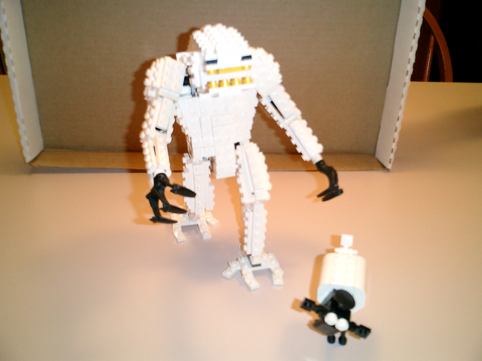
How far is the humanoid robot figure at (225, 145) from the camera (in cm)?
39.6
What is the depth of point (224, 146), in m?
0.326
